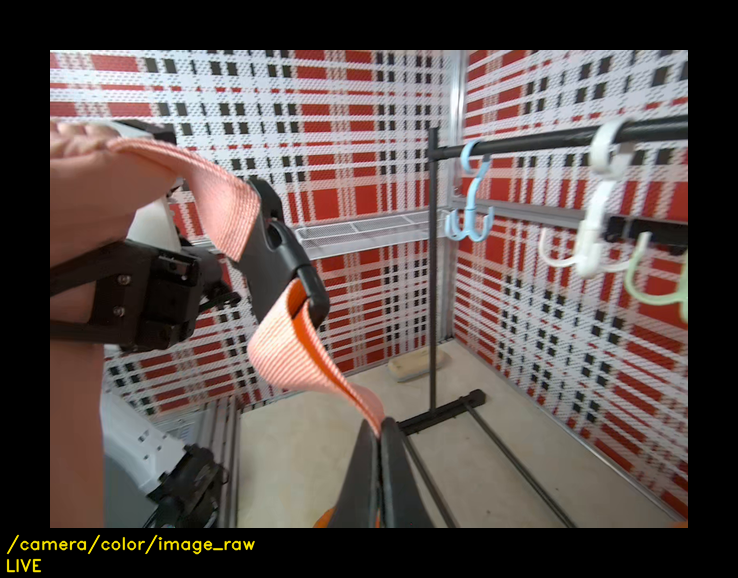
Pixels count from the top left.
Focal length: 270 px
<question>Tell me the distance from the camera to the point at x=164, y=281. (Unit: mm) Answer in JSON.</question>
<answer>{"estimate_mm": 199}</answer>
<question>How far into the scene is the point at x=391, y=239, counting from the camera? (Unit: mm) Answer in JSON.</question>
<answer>{"estimate_mm": 718}</answer>
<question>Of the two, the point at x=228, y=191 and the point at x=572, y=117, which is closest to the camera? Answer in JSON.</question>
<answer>{"estimate": "point at x=228, y=191"}</answer>
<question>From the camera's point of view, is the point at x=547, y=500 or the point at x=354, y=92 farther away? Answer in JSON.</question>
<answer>{"estimate": "point at x=354, y=92"}</answer>
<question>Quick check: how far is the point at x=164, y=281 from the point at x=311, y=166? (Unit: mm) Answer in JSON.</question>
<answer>{"estimate_mm": 541}</answer>
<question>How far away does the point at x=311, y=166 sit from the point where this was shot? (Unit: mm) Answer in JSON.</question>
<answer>{"estimate_mm": 662}</answer>
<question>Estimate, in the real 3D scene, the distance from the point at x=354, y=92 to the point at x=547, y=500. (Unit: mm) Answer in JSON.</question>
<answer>{"estimate_mm": 897}</answer>
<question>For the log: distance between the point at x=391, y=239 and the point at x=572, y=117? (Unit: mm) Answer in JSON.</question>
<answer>{"estimate_mm": 428}</answer>
